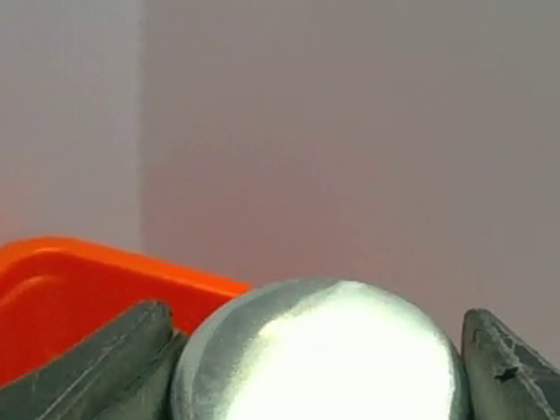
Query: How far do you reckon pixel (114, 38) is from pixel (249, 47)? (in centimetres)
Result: approx 10.2 centimetres
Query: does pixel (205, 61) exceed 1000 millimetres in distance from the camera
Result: no
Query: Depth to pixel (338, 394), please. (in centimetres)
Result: It's about 12.8 centimetres away.
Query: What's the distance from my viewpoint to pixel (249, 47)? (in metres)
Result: It's about 0.589 metres away.
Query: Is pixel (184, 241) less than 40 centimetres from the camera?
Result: no
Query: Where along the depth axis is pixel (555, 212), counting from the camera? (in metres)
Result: Estimated at 0.564 metres.
